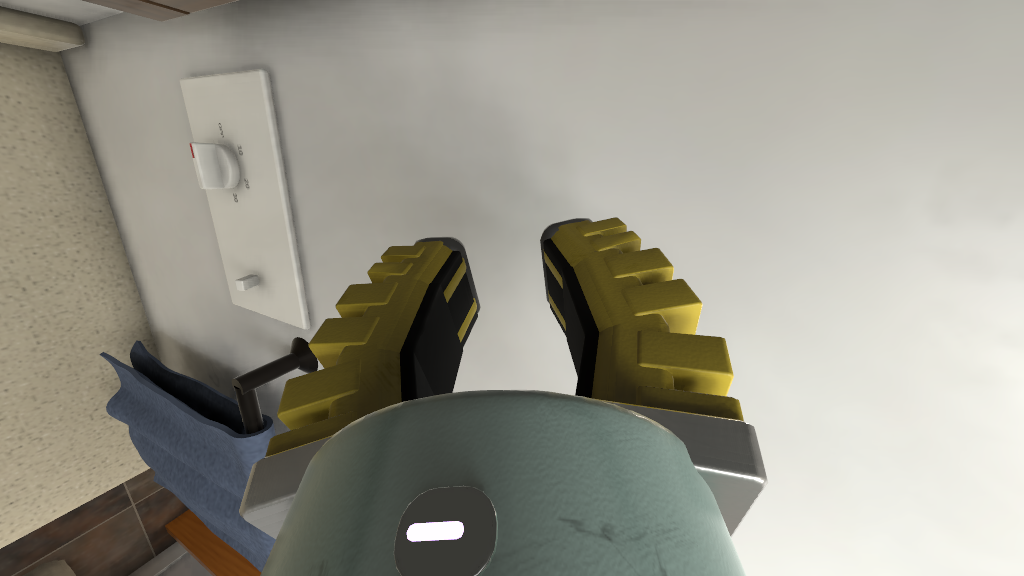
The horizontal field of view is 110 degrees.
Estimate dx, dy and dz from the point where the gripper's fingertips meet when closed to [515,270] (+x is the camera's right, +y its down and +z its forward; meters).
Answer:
(0.003, -0.010, 0.100)

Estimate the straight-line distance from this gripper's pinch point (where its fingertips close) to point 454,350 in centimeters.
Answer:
2.7

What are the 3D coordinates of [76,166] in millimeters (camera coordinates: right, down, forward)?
(-526, -147, 438)

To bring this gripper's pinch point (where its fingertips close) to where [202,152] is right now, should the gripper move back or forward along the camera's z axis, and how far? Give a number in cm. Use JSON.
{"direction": "forward", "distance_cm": 17.2}

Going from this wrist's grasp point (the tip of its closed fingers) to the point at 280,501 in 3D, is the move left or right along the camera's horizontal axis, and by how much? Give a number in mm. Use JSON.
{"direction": "left", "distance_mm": 34}

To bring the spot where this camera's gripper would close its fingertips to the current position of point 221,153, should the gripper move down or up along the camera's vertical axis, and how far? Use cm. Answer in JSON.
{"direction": "up", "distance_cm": 11.0}

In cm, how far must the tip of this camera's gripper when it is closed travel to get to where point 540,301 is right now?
10.0

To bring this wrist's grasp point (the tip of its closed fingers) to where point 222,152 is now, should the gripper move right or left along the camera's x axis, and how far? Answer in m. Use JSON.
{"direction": "left", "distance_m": 0.235}

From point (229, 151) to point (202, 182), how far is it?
33 mm

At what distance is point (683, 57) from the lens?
0.151 meters

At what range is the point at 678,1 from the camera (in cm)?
14.7

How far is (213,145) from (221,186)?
1.27 inches

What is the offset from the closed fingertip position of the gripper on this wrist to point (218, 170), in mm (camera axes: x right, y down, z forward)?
(-244, -98, 184)

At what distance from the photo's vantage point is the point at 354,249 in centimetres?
27.9

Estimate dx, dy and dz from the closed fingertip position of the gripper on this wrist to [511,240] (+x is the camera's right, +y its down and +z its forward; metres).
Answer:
(0.001, -0.028, 0.095)

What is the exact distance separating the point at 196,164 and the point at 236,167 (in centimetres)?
2.6

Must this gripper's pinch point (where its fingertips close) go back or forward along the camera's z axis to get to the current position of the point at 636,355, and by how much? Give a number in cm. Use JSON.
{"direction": "back", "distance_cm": 5.0}

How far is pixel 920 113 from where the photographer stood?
125 mm

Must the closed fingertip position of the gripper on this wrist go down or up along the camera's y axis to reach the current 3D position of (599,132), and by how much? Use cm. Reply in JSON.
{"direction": "up", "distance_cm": 7.5}

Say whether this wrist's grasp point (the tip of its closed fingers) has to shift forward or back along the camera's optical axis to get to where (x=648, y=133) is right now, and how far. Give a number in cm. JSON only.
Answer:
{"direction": "forward", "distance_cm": 4.7}
